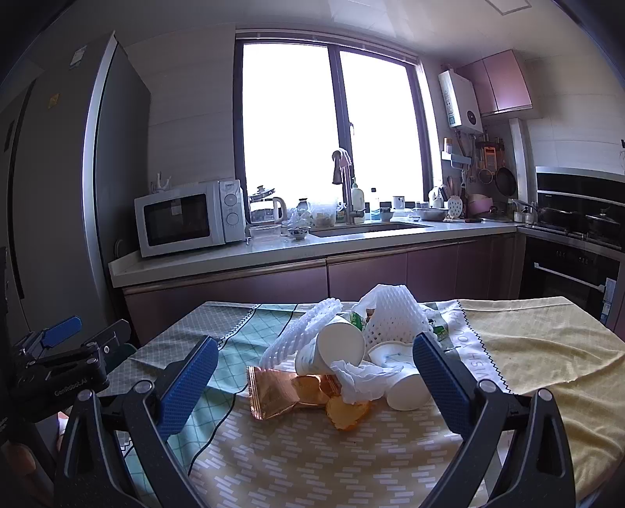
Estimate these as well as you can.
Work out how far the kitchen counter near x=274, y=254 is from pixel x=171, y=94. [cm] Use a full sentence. Between the kitchen counter near x=274, y=254 and pixel x=171, y=94, the distance is 119.5 cm.
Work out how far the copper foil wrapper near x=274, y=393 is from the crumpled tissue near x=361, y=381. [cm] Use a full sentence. Between the copper foil wrapper near x=274, y=393 and the crumpled tissue near x=361, y=381, the distance is 11.4 cm.
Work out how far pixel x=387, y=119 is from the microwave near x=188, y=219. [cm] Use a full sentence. Between pixel x=387, y=119 and the microwave near x=188, y=219, the distance is 155.2 cm.
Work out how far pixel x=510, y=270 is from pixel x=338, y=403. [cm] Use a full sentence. Between pixel x=510, y=270 and pixel x=338, y=403, the distance is 168.7 cm.
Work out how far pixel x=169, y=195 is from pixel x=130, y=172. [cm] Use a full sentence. Between pixel x=169, y=195 and pixel x=130, y=172, the distance is 32.0 cm.
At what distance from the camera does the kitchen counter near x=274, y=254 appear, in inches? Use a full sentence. Relative to the camera, the kitchen counter near x=274, y=254 sits at a depth of 29.8 in.
